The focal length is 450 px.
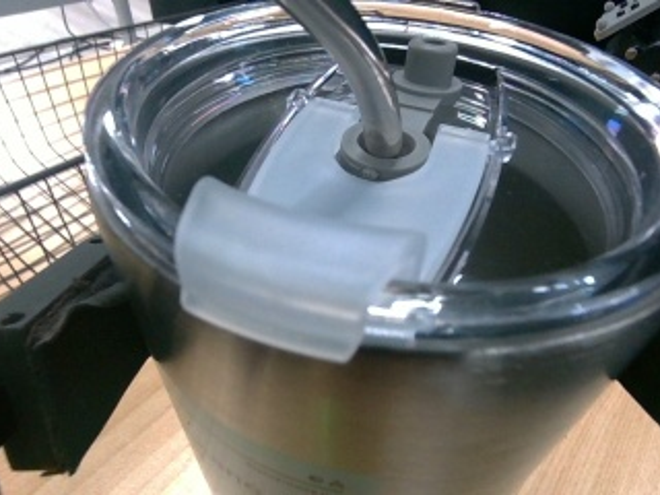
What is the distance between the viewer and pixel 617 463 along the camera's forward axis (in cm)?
19.5

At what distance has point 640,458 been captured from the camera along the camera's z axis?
19.7 cm

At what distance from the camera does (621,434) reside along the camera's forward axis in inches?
8.11

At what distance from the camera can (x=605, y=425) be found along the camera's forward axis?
20.9cm

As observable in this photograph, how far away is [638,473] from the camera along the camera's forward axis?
0.192m

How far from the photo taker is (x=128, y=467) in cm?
18.9

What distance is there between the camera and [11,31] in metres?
1.696

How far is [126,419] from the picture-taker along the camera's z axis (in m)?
0.202

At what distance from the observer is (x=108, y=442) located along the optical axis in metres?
0.195
